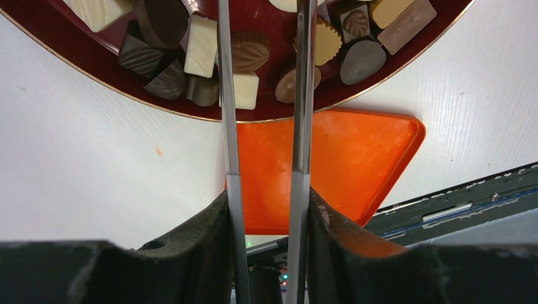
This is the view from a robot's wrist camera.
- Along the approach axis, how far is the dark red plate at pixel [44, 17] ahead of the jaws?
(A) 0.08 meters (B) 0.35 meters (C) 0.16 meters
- (A)
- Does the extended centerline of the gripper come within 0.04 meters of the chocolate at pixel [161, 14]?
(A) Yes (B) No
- (B)
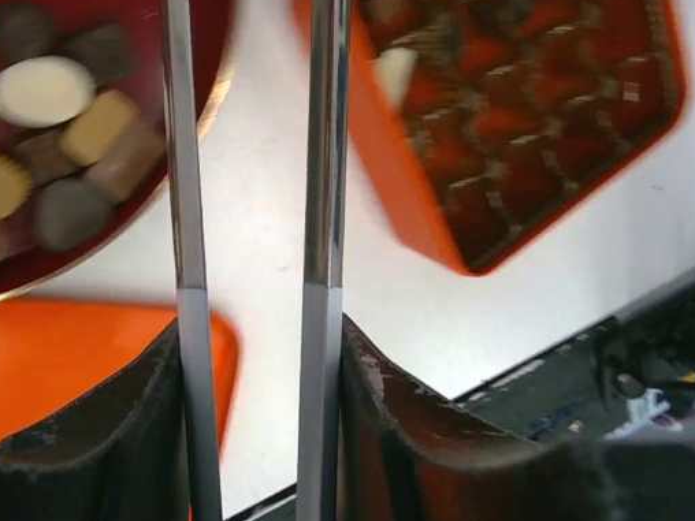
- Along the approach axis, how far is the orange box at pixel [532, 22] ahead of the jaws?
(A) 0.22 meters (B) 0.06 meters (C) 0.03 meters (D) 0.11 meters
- (A)
